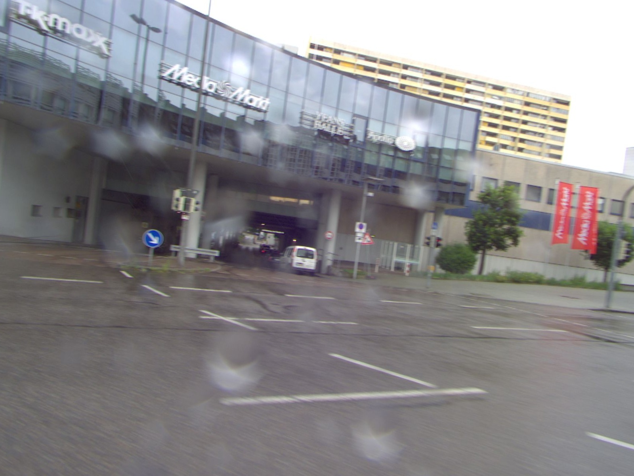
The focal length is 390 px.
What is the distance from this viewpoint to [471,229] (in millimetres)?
31325

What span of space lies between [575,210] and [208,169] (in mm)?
28987

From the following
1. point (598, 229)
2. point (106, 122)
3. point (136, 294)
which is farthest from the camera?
point (598, 229)

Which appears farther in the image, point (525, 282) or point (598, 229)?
point (598, 229)

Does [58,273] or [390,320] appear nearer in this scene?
[390,320]

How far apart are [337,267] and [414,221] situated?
1051 centimetres

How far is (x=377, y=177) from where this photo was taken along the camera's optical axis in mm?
27275

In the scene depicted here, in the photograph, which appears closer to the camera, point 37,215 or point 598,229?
point 37,215

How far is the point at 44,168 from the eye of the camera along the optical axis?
22.6 meters

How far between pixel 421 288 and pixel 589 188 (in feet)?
68.6

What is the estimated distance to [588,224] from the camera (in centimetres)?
3108

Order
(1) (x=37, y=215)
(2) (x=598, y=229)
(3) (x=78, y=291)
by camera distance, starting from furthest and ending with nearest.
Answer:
(2) (x=598, y=229)
(1) (x=37, y=215)
(3) (x=78, y=291)

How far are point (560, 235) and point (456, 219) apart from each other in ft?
28.4

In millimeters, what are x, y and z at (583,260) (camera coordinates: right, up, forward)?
(26868, -2199, 38913)

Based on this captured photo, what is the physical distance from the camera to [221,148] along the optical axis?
73.1 ft

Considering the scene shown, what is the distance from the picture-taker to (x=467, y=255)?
29075mm

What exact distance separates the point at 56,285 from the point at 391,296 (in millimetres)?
10348

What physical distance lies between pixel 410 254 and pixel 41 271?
28080 millimetres

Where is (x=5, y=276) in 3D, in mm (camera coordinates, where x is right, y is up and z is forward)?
(-6866, -821, 8714)

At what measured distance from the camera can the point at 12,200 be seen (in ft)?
70.3

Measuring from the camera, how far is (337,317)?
325 inches

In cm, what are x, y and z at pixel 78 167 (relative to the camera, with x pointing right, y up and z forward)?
(-1721, 487, 2867)

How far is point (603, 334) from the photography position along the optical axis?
10.1 meters
